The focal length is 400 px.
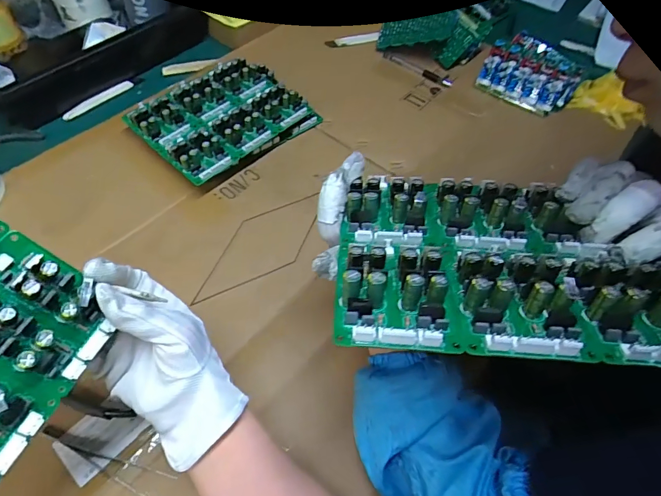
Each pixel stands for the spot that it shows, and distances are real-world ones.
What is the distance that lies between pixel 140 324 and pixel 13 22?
2.248ft

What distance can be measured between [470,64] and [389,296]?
60.7cm

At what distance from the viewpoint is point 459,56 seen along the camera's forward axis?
67.8 centimetres

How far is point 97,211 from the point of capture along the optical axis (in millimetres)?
495

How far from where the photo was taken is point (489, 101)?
643 millimetres

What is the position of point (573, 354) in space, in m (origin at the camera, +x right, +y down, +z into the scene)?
(0.124, 0.054, 0.204)

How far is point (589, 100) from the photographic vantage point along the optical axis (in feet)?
2.069

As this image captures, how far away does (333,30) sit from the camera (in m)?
0.732

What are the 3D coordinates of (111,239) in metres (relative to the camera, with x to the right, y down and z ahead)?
(-0.262, -0.010, 0.475)

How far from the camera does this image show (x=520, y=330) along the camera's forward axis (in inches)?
8.61

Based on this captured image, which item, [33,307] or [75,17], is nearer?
[33,307]

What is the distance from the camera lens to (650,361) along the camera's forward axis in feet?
0.653

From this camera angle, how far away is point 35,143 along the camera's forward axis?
1.869ft

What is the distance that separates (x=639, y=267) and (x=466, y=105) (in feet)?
1.526

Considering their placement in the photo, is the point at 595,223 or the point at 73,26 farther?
the point at 73,26

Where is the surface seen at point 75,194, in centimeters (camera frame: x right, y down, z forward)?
(-32.3, -6.8, 50.3)

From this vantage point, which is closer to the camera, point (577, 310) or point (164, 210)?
point (577, 310)

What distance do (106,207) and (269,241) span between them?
211 millimetres

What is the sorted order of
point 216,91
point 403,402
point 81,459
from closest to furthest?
point 403,402
point 81,459
point 216,91

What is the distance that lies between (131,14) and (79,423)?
0.647 m

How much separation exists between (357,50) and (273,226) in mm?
402

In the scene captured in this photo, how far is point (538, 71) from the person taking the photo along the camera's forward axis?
609 millimetres

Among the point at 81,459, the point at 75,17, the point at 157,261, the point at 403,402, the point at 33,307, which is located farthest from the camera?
the point at 75,17
